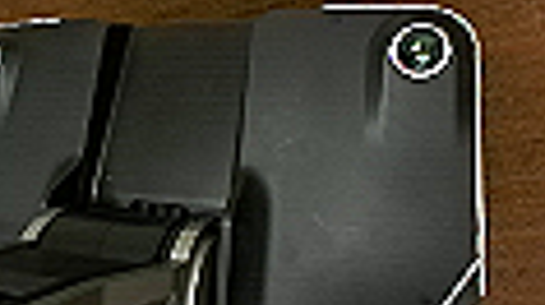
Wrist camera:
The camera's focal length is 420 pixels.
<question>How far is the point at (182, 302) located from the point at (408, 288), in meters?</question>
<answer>Roughly 0.204 m.</answer>
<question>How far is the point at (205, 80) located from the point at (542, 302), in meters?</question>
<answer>Roughly 0.552 m.</answer>
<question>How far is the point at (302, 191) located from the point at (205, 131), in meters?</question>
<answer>Roughly 0.142 m.</answer>
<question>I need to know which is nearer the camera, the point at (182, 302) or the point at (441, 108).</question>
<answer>The point at (182, 302) is nearer.</answer>
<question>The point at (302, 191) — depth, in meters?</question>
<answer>Depth: 0.416 m.</answer>
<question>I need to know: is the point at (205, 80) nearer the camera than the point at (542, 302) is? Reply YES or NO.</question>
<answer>YES</answer>
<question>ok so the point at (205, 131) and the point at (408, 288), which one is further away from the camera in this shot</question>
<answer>The point at (205, 131) is further away.</answer>
